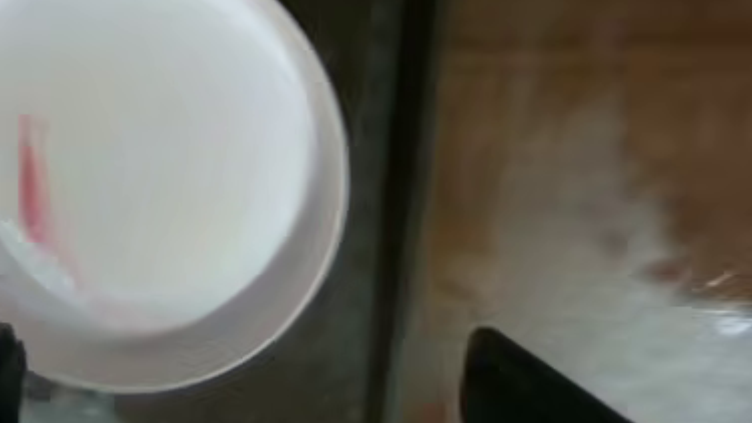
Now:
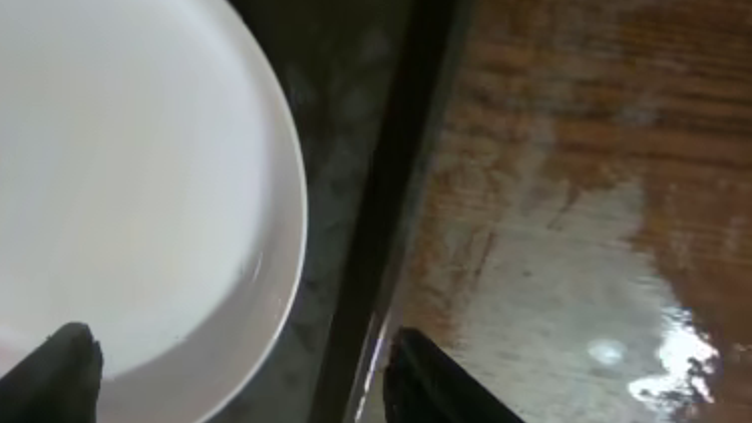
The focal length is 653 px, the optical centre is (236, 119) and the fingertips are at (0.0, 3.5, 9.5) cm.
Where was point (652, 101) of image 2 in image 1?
[614, 24]
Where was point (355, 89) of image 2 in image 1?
[372, 46]
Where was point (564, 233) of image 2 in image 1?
[562, 143]
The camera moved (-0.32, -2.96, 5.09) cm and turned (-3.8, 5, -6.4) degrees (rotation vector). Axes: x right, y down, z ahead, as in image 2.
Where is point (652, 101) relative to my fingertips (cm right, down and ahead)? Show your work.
Same point in image 1: (614, 24)
Lens distortion: small
Corrected for the turn = (614, 24) rotated by (3.8, -5, 6.4) degrees = (555, 23)
Shift in x = 555 - 652 = -97 px
Pixels from centre = 555 - 236 = 319 px
Depth = (focal length * move right - pixels from centre * move ahead) / shift = (653 * (-0.32) - 319 * 5.09) / (-97) = (-208.96 - 1623.71) / (-97) = -1832.67 / (-97) = 18.9 cm
Right of the camera ≈ 12.2 cm
Down from the camera ≈ -0.5 cm
Offset = (right, down, depth) - fingertips = (12.2, -0.5, 18.9) - (0.0, 3.5, 9.5) = (12.2, -4.0, 9.4) cm
Is that point where the fingertips would close? no
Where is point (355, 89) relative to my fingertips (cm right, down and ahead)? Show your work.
Same point in image 1: (372, 46)
Lens distortion: small
Corrected for the turn = (372, 46) rotated by (3.8, -5, 6.4) degrees = (324, 16)
Shift in y = 16 - 89 = -73 px
Pixels from centre = 16 - 119 = -103 px
Depth = (focal length * move down - pixels from centre * move ahead) / shift = (653 * (-2.96) - (-103) * 5.09) / (-73) = (-1932.88 - (-524.27)) / (-73) = -1408.61 / (-73) = 19.3 cm
Right of the camera = (x - centre x) * depth / focal length = (355 - 236) * 19.3 / 653 = 3.5 cm
Down from the camera = (y - centre y) * depth / focal length = (89 - 119) * 19.3 / 653 = -0.9 cm
Offset = (right, down, depth) - fingertips = (3.5, -0.9, 19.3) - (0.0, 3.5, 9.5) = (3.5, -4.4, 9.8) cm
Is that point where the fingertips would close? no
